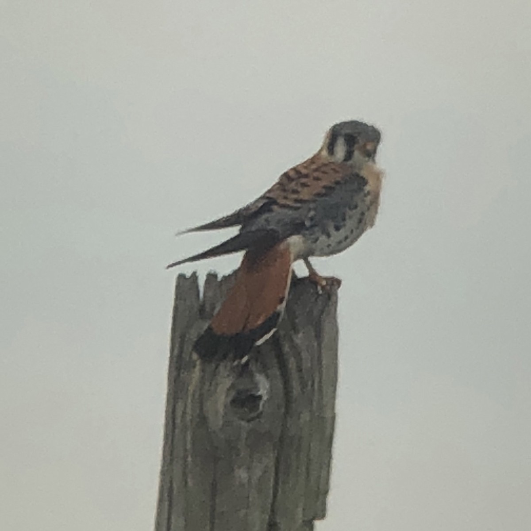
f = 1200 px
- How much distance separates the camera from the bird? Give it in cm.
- 90.6 cm.
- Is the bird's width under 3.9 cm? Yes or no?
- No.
